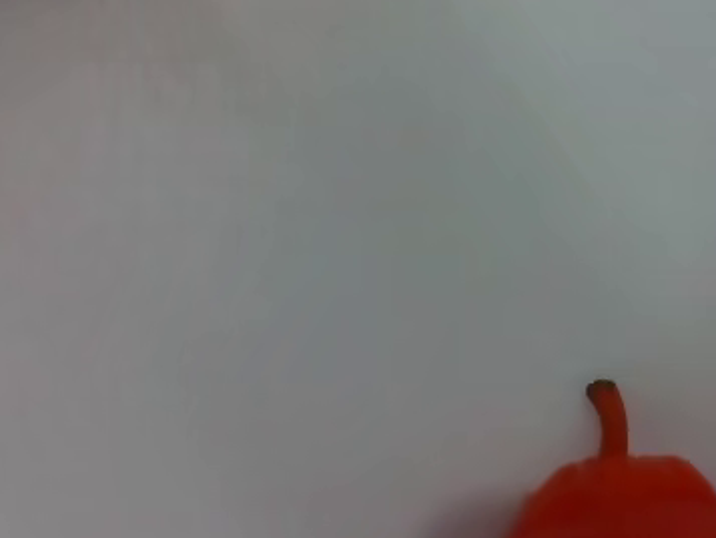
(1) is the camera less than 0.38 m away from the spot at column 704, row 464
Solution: yes
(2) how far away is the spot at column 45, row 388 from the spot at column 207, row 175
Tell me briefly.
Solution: Roughly 0.05 m.
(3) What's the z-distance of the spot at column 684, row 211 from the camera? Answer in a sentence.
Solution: I'd say 0.24 m.
